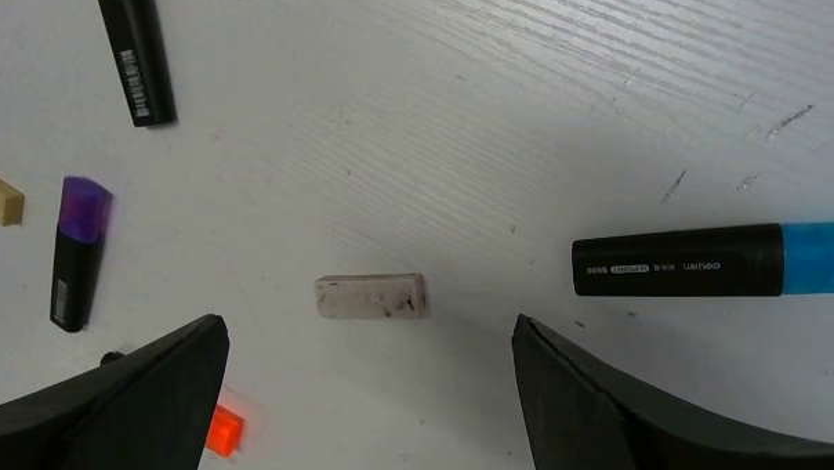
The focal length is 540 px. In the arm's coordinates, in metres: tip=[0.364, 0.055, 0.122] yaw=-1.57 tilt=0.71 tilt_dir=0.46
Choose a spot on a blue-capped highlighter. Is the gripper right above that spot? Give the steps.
Blue-capped highlighter: pixel (746, 260)
Where the gripper would land: (464, 245)
Gap right in the image ≈ 0.109 m
Gap up in the image ≈ 0.007 m, ignoring height (the point only appears below the landing spot because of the viewpoint)
Image right, in the arm's axes = (cos(yaw), sin(yaw)) = (cos(-1.57), sin(-1.57)) = (0.001, -1.000)
Image up, in the arm's axes = (-sin(yaw), cos(yaw)) = (1.000, 0.001)
Move = gap right × image right + gap up × image up = 0.109 × (0.001, -1.000) + 0.007 × (1.000, 0.001) = (0.007, -0.109) m
New position = tip + move = (0.364, 0.055) + (0.007, -0.109) = (0.371, -0.054) m
Length of the move = √(0.007² + (-0.109)²) = 0.109 m
Lined up (within 0.02 m)? 0.109 ≥ 0.02, so no
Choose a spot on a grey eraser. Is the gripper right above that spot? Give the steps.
Grey eraser: pixel (381, 295)
Where the gripper would land: (464, 245)
Gap right in the image ≈ -0.037 m
Gap up in the image ≈ -0.025 m
Image right, in the arm's axes = (cos(yaw), sin(yaw)) = (cos(-1.57), sin(-1.57)) = (0.001, -1.000)
Image up, in the arm's axes = (-sin(yaw), cos(yaw)) = (1.000, 0.001)
Move = gap right × image right + gap up × image up = -0.037 × (0.001, -1.000) + (-0.025) × (1.000, 0.001) = (-0.025, 0.037) m
New position = tip + move = (0.364, 0.055) + (-0.025, 0.037) = (0.339, 0.092) m
Length of the move = √((-0.025)² + 0.037²) = 0.045 m
Lined up (within 0.02 m)? 0.045 ≥ 0.02, so no
